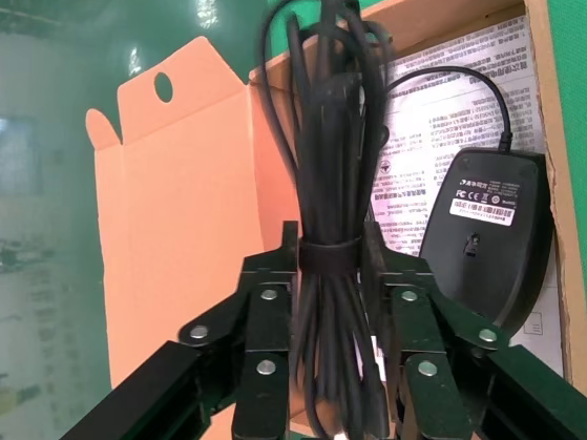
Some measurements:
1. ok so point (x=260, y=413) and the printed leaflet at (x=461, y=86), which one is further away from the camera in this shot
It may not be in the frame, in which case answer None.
The printed leaflet at (x=461, y=86)
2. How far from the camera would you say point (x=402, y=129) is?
10.8 in
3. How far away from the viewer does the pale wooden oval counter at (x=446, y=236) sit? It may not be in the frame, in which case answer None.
None
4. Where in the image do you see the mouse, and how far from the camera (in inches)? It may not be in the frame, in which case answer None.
(x=487, y=229), 8.8 in
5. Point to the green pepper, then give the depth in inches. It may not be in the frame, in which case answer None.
None
